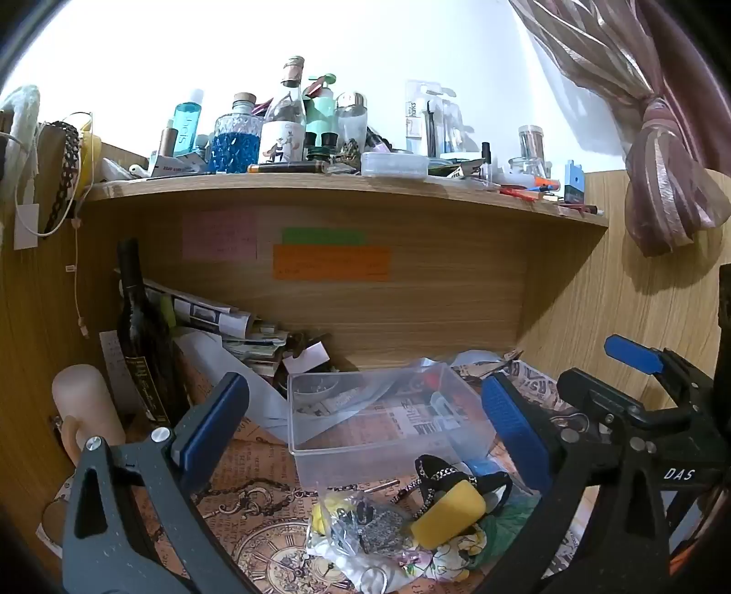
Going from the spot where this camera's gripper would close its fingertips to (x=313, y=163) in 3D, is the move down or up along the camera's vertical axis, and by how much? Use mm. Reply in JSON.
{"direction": "up", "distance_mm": 158}

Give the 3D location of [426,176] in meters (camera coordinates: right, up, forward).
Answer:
(0.057, 0.112, 0.244)

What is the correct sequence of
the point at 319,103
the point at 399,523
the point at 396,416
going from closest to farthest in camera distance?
the point at 399,523 < the point at 319,103 < the point at 396,416

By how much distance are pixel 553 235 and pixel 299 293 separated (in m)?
0.50

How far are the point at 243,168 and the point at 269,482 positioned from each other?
1.182ft

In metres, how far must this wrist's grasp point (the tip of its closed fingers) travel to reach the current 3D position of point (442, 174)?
0.24

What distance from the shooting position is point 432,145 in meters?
0.41

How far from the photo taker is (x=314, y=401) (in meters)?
0.42

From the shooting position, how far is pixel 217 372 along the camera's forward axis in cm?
33.3

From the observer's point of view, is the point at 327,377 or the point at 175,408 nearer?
the point at 175,408

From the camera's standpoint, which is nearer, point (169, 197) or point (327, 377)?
point (169, 197)

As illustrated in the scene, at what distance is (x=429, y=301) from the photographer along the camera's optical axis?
20.83 inches

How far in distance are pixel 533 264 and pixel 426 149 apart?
333mm

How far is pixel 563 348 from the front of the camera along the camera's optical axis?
0.43m

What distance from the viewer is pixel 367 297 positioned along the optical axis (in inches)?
19.94

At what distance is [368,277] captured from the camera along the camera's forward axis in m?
0.50

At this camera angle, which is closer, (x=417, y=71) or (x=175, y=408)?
(x=175, y=408)

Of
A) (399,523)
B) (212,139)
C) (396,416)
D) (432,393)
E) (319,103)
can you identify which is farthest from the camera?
(432,393)

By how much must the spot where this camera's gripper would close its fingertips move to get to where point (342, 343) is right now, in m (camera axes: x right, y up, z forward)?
(-0.042, -0.055, 0.388)

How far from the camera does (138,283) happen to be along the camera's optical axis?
24.0 centimetres

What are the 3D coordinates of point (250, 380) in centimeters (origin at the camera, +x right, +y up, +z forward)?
(-16.3, -12.0, 36.2)

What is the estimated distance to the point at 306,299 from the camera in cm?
48.8

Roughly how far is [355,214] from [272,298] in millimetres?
207

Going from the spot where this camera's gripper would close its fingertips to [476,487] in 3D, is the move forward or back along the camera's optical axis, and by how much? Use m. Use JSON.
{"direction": "forward", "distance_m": 0.068}

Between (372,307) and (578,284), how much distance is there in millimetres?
389

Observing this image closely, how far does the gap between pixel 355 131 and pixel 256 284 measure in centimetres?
30.0

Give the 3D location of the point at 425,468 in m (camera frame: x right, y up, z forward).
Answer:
(0.059, -0.171, 0.235)
